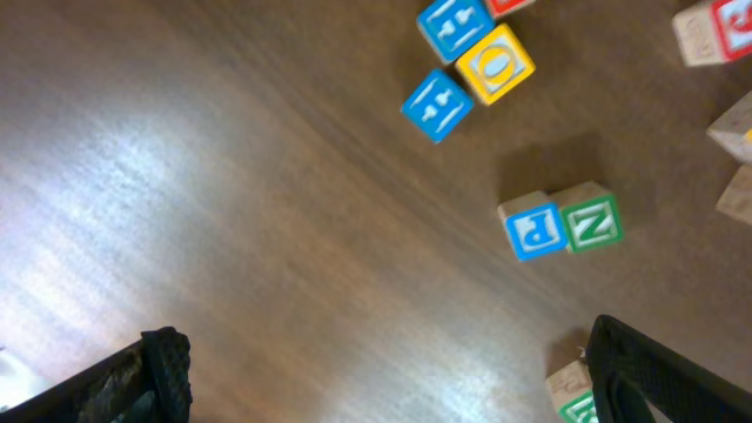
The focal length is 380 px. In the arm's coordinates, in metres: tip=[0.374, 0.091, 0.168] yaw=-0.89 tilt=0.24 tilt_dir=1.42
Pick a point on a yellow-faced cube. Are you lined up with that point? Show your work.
Yellow-faced cube: at (495, 65)
Spot straight below the gripper: (416, 190)
Offset right in the picture ≈ 0.041 m
Offset up in the picture ≈ 0.079 m
Picture right, in the arm's axes = (cos(yaw), sin(yaw)) = (cos(-0.89), sin(-0.89)) = (0.629, -0.777)
Picture up, in the arm's axes = (-sin(yaw), cos(yaw)) = (0.777, 0.629)
Move = offset right * picture right + offset up * picture up = 0.041 * (0.629, -0.777) + 0.079 * (0.777, 0.629) = (0.087, 0.018) m
New position = tip + move = (0.374, 0.091) + (0.087, 0.018) = (0.461, 0.109) m
Distance to move = sqrt(0.087^2 + 0.018^2) = 0.089 m
Lined up (within 0.02 m)? 0.089 >= 0.02, so no
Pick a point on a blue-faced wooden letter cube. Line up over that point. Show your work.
Blue-faced wooden letter cube: at (437, 106)
Spot straight below the gripper: (416, 190)
Offset right in the picture ≈ 0.011 m
Offset up in the picture ≈ 0.057 m
Picture right, in the arm's axes = (cos(yaw), sin(yaw)) = (cos(-0.89), sin(-0.89)) = (0.629, -0.777)
Picture up, in the arm's axes = (-sin(yaw), cos(yaw)) = (0.777, 0.629)
Move = offset right * picture right + offset up * picture up = 0.011 * (0.629, -0.777) + 0.057 * (0.777, 0.629) = (0.051, 0.027) m
New position = tip + move = (0.374, 0.091) + (0.051, 0.027) = (0.425, 0.118) m
Distance to move = sqrt(0.051^2 + 0.027^2) = 0.058 m
Lined up before the move (within 0.02 m)? 0.058 >= 0.02, so no
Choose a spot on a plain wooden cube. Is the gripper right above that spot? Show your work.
Plain wooden cube: at (734, 203)
Spot straight below the gripper: (416, 190)
Offset right in the picture ≈ 0.189 m
Offset up in the picture ≈ 0.004 m
Picture right, in the arm's axes = (cos(yaw), sin(yaw)) = (cos(-0.89), sin(-0.89)) = (0.629, -0.777)
Picture up, in the arm's axes = (-sin(yaw), cos(yaw)) = (0.777, 0.629)
Move = offset right * picture right + offset up * picture up = 0.189 * (0.629, -0.777) + 0.004 * (0.777, 0.629) = (0.122, -0.144) m
New position = tip + move = (0.374, 0.091) + (0.122, -0.144) = (0.496, -0.053) m
Distance to move = sqrt(0.122^2 + (-0.144)^2) = 0.189 m
Lined up (within 0.02 m)? 0.189 >= 0.02, so no
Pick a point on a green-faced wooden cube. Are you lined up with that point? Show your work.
Green-faced wooden cube: at (585, 201)
Spot straight below the gripper: (416, 190)
Offset right in the picture ≈ 0.098 m
Offset up in the picture ≈ 0.005 m (as if seen from straight overhead; perspective puts the point's pixel below the landing spot)
Picture right, in the arm's axes = (cos(yaw), sin(yaw)) = (cos(-0.89), sin(-0.89)) = (0.629, -0.777)
Picture up, in the arm's axes = (-sin(yaw), cos(yaw)) = (0.777, 0.629)
Move = offset right * picture right + offset up * picture up = 0.098 * (0.629, -0.777) + 0.005 * (0.777, 0.629) = (0.066, -0.073) m
New position = tip + move = (0.374, 0.091) + (0.066, -0.073) = (0.440, 0.018) m
Distance to move = sqrt(0.066^2 + (-0.073)^2) = 0.098 m
Lined up (within 0.02 m)? 0.098 >= 0.02, so no
